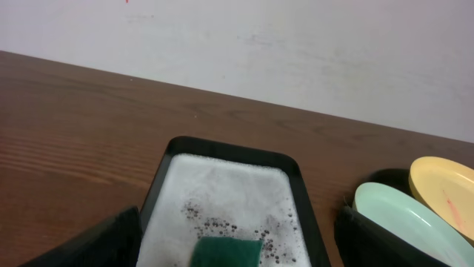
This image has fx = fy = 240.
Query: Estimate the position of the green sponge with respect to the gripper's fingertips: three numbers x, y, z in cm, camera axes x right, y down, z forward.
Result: [-0.9, 7.8, 13.3]
